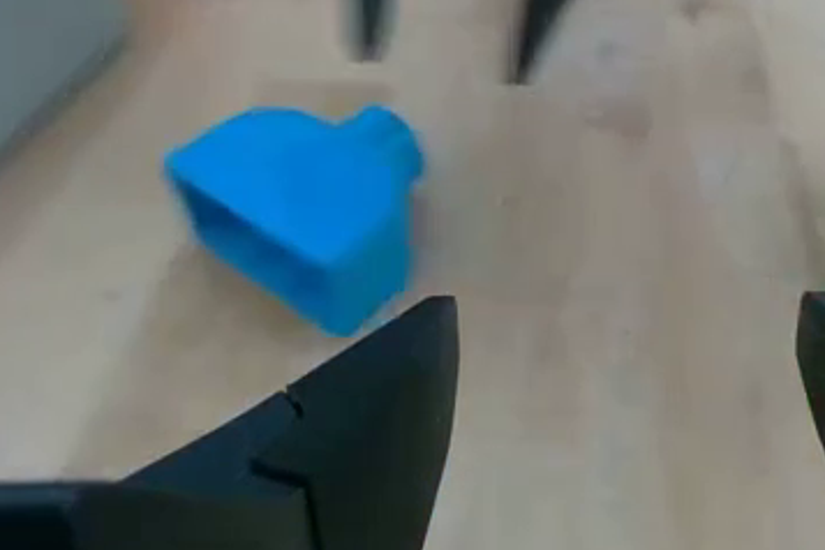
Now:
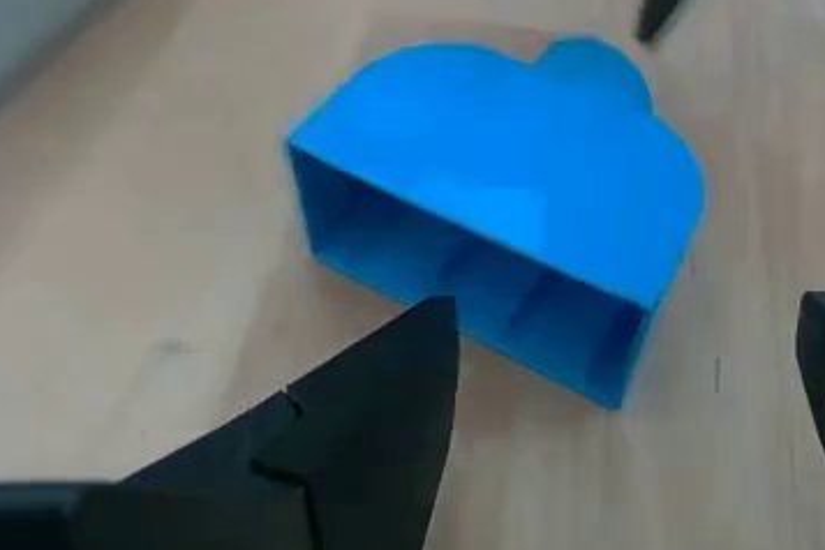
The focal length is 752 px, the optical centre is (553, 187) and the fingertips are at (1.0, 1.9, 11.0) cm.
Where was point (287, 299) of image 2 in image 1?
[184, 264]
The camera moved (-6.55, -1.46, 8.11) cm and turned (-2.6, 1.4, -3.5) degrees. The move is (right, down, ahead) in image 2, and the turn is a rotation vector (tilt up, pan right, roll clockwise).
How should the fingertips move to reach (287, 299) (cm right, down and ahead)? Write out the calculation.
Same point in image 1: (184, 264)
Lens distortion: small
With the camera's turn undone = (184, 264) rotated by (2.6, -1.4, 3.5) degrees = (159, 207)
Parallax in x = 159 − 287 = -128 px
Pixels from centre = 159 − 553 = -394 px
Depth = (focal length × move right − pixels from centre × move ahead) ÷ parallax = (752 × (-6.55) − (-394) × 8.11) ÷ (-128) = (-4925.6 − (-3195.34)) ÷ (-128) = -1730.26 ÷ (-128) = 13.5 cm
Right of the camera = (x − centre x) × depth ÷ focal length = (287 − 553) × 13.5 ÷ 752 = -4.8 cm
Down from the camera = (y − centre y) × depth ÷ focal length = (299 − 187) × 13.5 ÷ 752 = 2.0 cm
From the fingertips = (right, down, depth) − fingertips = (-4.8, 2.0, 13.5) − (1.0, 1.9, 11.0) = (-5.8, 0.1, 2.5) cm
Would the fingertips close on that exact spot? no
